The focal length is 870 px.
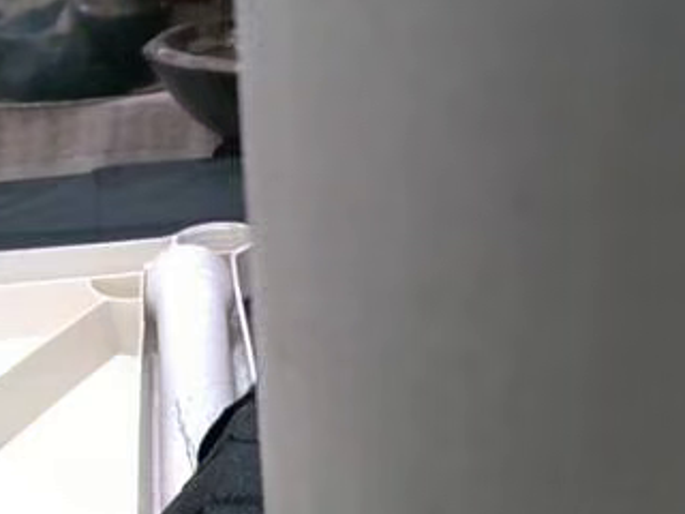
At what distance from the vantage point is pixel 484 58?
0.045m

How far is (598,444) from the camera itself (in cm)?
5.0

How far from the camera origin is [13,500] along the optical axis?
0.335 metres

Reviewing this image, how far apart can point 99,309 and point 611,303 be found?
40.5 centimetres

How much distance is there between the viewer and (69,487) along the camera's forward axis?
34.2 cm

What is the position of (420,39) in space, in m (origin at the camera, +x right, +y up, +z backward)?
(0.004, 0.011, -0.046)

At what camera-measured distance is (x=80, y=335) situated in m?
0.417

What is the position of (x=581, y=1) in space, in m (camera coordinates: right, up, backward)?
(0.012, 0.013, -0.043)

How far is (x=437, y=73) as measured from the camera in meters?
0.046

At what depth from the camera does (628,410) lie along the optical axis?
4.9 centimetres

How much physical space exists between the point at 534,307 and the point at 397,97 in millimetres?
14

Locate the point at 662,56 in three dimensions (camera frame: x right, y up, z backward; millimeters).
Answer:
(16, 10, -43)

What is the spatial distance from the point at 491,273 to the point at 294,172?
0.013 meters

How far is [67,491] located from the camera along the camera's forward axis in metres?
0.339

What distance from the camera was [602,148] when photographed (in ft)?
0.147
